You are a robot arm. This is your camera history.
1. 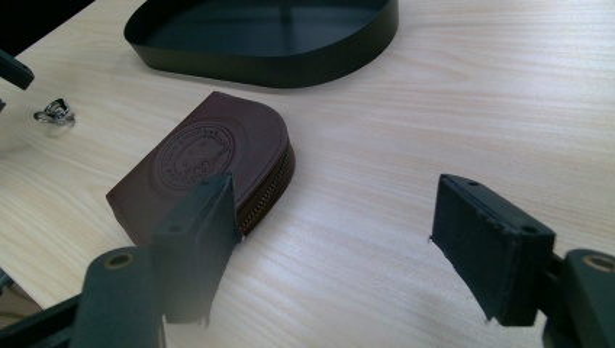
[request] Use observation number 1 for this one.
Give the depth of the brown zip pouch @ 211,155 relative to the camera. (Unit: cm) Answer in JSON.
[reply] {"result_cm": 18.4}
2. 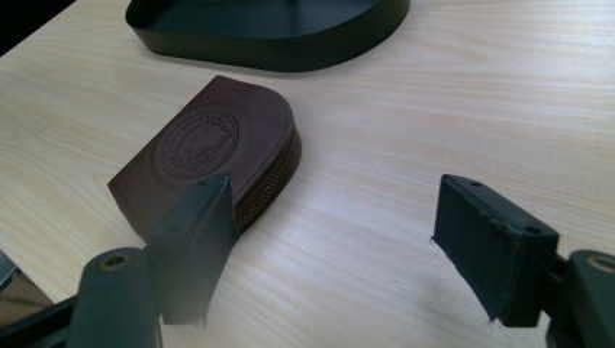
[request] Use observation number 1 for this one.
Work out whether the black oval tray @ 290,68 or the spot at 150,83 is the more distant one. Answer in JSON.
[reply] {"result": "spot at 150,83"}
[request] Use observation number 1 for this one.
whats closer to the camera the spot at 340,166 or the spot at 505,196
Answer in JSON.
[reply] {"result": "spot at 505,196"}
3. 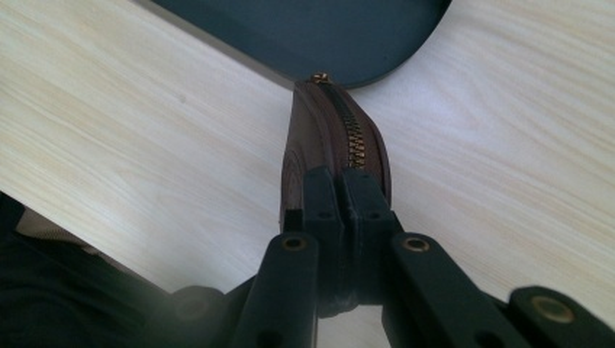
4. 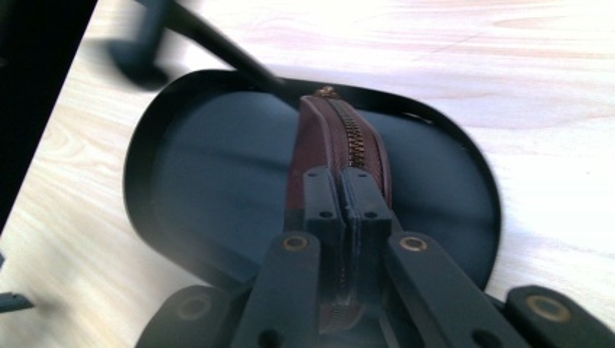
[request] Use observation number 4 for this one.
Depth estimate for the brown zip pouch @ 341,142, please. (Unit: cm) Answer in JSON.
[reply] {"result_cm": 14.5}
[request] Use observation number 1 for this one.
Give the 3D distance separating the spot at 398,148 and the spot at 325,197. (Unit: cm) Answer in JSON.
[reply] {"result_cm": 5.3}
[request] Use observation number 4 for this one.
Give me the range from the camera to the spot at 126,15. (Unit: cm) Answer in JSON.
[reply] {"result_cm": 39.7}
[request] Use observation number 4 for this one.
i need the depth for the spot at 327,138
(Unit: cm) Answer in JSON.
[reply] {"result_cm": 14.3}
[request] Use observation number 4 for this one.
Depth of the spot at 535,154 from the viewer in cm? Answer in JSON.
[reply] {"result_cm": 17.1}
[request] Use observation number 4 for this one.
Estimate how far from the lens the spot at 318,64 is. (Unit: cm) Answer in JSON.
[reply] {"result_cm": 24.9}
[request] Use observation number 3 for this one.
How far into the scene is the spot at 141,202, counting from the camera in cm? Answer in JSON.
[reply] {"result_cm": 26.1}
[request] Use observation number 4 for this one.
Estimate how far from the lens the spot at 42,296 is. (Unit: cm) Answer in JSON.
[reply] {"result_cm": 35.1}
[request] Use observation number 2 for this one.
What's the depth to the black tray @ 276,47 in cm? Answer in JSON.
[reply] {"result_cm": 22.2}
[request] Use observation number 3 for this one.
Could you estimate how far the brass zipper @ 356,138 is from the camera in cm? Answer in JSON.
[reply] {"result_cm": 15.0}
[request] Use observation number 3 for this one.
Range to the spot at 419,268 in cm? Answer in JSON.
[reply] {"result_cm": 6.3}
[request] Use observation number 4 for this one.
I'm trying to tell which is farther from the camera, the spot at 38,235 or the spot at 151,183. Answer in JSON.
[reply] {"result": "spot at 38,235"}
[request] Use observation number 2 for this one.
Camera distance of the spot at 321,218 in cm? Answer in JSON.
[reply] {"result_cm": 16.5}
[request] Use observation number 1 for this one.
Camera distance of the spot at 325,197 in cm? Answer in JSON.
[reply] {"result_cm": 18.2}
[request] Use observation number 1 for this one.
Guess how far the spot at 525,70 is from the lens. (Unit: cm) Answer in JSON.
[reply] {"result_cm": 19.9}
